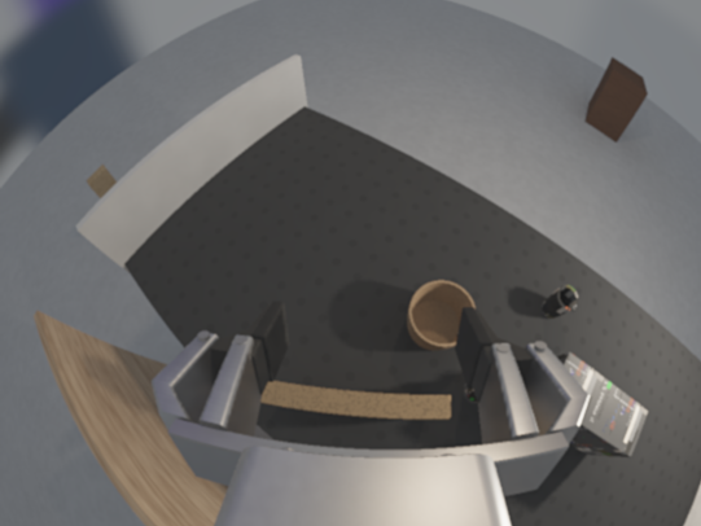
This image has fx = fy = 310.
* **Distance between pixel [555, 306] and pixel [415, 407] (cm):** 34.7
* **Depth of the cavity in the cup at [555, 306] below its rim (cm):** 6.4
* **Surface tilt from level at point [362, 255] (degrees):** 0
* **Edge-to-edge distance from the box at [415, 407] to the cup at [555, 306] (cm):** 28.6
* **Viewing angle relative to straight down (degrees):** 26
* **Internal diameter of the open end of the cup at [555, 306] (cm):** 4.2
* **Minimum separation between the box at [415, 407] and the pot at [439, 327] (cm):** 8.0
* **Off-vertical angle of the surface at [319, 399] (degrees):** 90
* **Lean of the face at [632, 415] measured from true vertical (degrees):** 90
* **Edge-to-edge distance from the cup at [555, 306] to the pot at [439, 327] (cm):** 17.3
